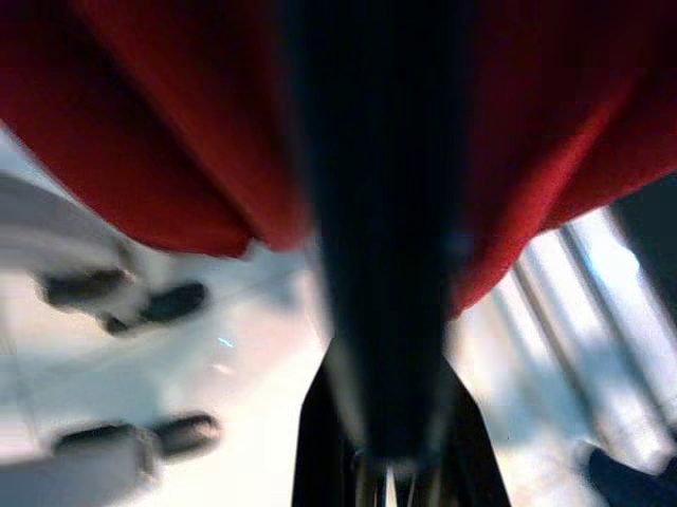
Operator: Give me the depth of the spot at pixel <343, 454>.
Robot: It's about 0.07 m away.
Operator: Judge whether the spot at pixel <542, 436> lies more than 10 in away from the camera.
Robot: Yes
